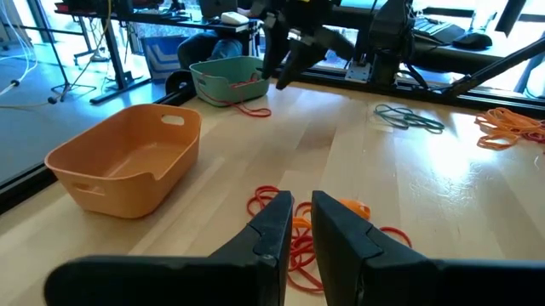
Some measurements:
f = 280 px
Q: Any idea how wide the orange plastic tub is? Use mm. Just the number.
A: 150
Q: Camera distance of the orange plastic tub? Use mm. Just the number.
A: 332
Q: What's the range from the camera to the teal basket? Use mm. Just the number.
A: 479
